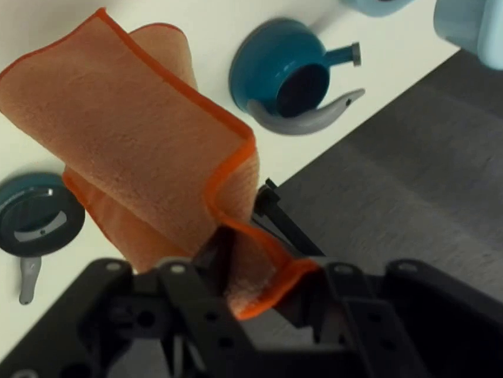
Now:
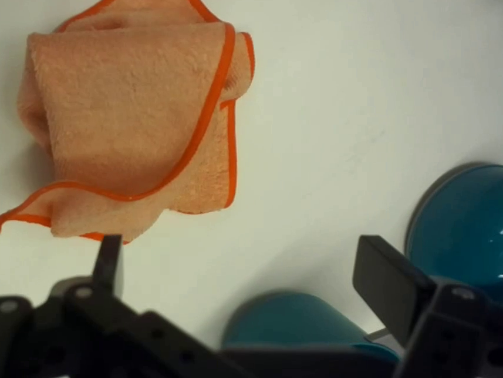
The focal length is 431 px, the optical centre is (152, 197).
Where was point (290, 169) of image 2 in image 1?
[151, 6]
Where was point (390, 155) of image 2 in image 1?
[223, 5]
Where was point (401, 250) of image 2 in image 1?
[225, 78]
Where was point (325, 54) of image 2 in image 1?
out of view
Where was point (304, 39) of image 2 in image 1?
out of view
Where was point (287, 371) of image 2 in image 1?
on the gripper
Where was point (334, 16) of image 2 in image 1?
out of view
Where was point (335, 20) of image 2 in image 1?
out of view
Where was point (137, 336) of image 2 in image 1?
on the gripper
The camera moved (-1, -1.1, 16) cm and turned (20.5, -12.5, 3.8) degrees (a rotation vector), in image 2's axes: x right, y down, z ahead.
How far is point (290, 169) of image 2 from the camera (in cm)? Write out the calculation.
Match in image 1: (151, 6)
Lens distortion: small
Corrected for the turn = (151, 6) rotated by (-20.5, 12.5, -3.8) degrees = (236, 167)
Shift in x = 236 - 290 = -54 px
Pixels from centre = 236 - 152 = 84 px
Depth = (focal length * move right - pixels from centre * move ahead) / shift = (431 * (-1) - 84 * 16) / (-54) = (-431 - 1344) / (-54) = -1775 / (-54) = 32.9 cm
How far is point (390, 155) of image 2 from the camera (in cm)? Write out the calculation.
Match in image 1: (223, 5)
Lens distortion: small
Corrected for the turn = (223, 5) rotated by (-20.5, 12.5, -3.8) degrees = (307, 158)
Shift in x = 307 - 390 = -83 px
Pixels from centre = 307 - 152 = 155 px
Depth = (focal length * move right - pixels from centre * move ahead) / shift = (431 * (-1) - 155 * 16) / (-83) = (-431 - 2480) / (-83) = -2911 / (-83) = 35.1 cm
